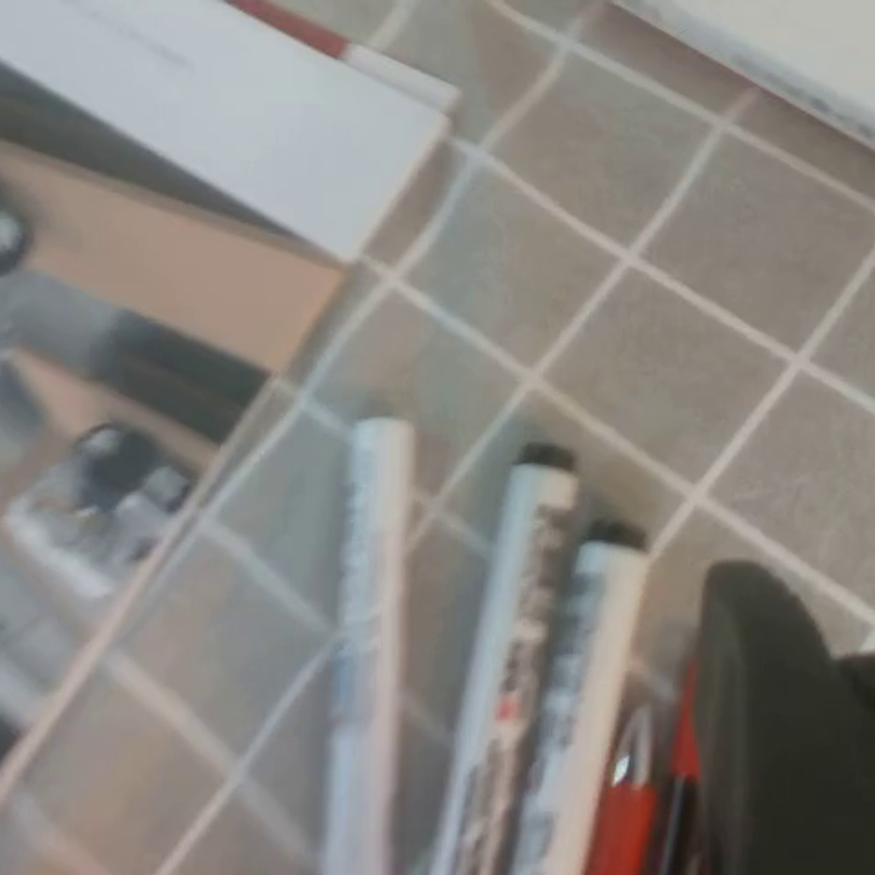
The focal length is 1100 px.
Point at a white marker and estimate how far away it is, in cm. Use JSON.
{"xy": [502, 691], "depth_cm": 23.8}
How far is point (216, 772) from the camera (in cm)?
26.0
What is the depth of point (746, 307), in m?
0.261
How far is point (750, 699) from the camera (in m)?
0.107
